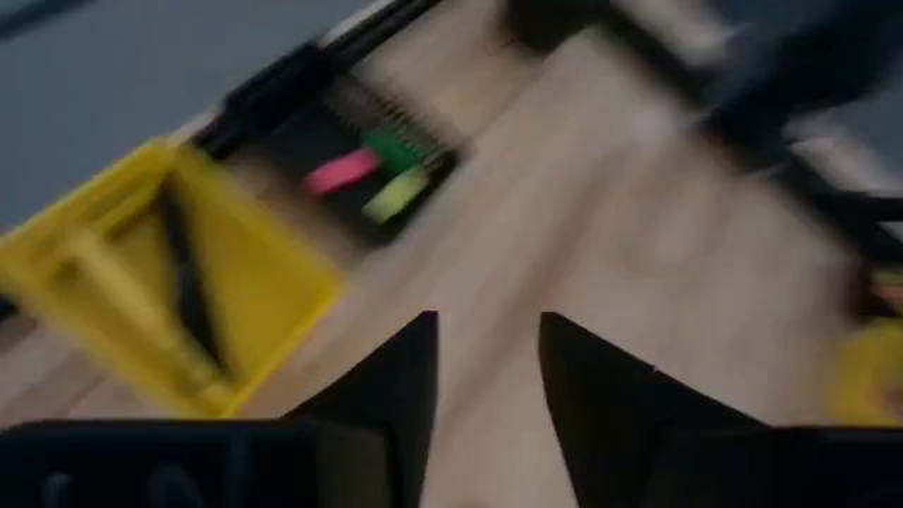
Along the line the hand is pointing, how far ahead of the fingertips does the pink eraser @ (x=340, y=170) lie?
25.8 centimetres
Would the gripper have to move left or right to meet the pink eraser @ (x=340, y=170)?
Left
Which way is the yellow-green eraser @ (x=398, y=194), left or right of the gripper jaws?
Left
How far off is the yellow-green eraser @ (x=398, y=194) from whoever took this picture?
35.9 centimetres
